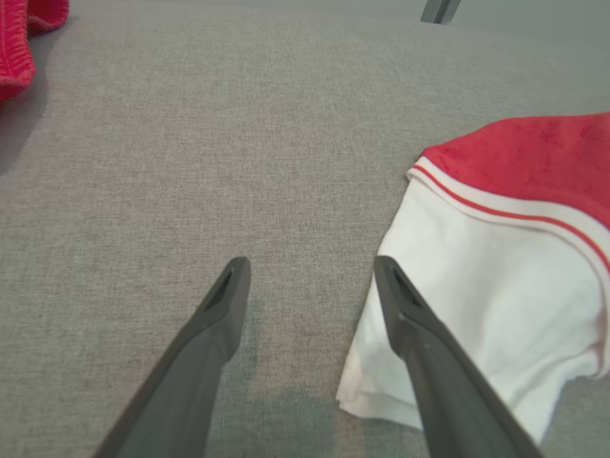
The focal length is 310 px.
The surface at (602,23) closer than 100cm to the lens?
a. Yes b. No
a
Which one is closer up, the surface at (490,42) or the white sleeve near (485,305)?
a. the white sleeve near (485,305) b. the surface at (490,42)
a
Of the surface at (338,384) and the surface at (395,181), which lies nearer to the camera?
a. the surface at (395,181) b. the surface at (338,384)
b
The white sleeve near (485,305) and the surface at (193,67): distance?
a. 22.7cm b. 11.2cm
a
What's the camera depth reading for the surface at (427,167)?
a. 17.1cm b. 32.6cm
a
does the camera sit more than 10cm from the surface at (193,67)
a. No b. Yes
b
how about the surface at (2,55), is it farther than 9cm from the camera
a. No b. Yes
b
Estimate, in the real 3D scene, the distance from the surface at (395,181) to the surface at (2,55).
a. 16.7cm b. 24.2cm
b
